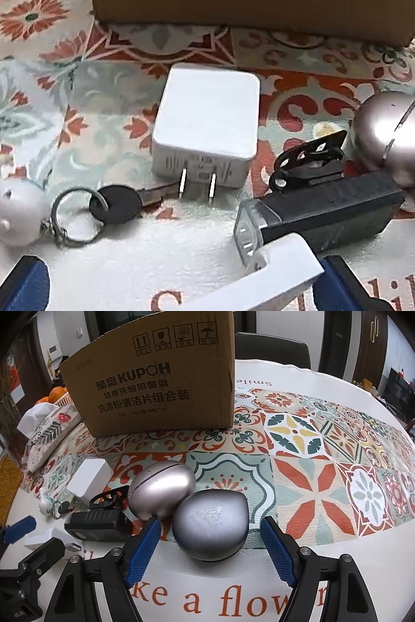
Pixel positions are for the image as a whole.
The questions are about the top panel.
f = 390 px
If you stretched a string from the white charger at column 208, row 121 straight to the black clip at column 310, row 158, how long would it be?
approximately 0.049 meters
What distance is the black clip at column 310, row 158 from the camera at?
approximately 0.165 meters
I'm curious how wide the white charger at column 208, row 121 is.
approximately 0.044 meters
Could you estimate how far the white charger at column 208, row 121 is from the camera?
approximately 0.162 meters
